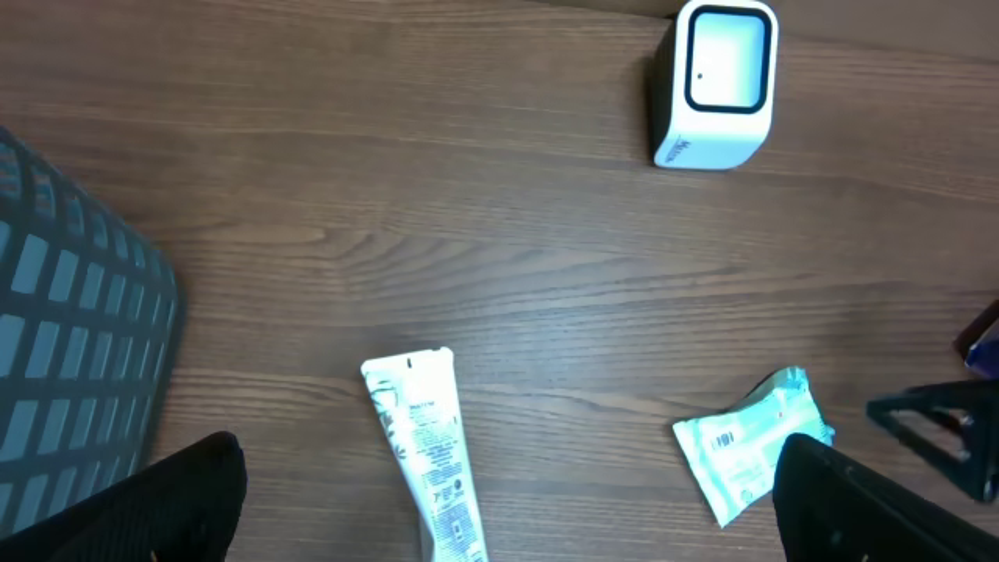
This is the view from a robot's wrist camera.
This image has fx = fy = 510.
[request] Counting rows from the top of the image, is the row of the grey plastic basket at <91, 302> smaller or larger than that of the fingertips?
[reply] The row number is smaller for the grey plastic basket at <91, 302>.
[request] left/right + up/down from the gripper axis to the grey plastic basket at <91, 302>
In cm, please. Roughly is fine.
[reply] The alignment correction needed for the grey plastic basket at <91, 302> in the end effector's frame is 22 cm left and 5 cm down.
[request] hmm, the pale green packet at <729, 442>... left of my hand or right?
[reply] To center on the pale green packet at <729, 442>, the arm must translate right.
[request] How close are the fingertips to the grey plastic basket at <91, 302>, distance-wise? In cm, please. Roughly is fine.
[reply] The distance from the fingertips to the grey plastic basket at <91, 302> is 28 cm.
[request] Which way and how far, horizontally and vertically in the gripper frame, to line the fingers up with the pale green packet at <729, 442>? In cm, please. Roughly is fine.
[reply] The in-plane displacement from the gripper axis to the pale green packet at <729, 442> amounts to 18 cm right and 22 cm down.
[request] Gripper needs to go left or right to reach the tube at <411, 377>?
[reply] To grasp the tube at <411, 377>, the jaws have to slide left.
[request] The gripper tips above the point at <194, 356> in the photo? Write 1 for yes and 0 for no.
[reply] 0.
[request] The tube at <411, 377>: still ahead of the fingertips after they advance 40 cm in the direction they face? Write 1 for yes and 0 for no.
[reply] 0
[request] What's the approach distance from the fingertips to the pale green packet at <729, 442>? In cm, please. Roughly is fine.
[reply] Along the gripper's pointing direction, the pale green packet at <729, 442> lies ahead of the fingertips by 24 cm.
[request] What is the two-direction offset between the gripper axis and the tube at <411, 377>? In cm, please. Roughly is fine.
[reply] In the tool frame, pointing the fingers straight at the tube at <411, 377> calls for a shift of 7 cm left and 16 cm down.
